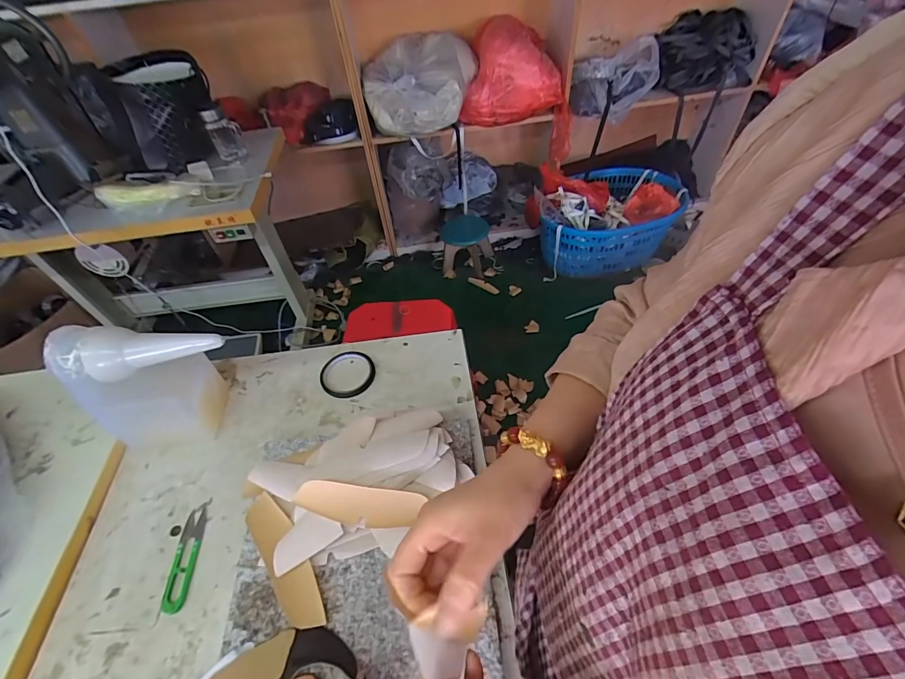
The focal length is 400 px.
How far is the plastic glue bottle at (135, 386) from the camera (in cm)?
57.6
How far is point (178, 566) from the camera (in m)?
0.51
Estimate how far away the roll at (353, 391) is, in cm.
68.9
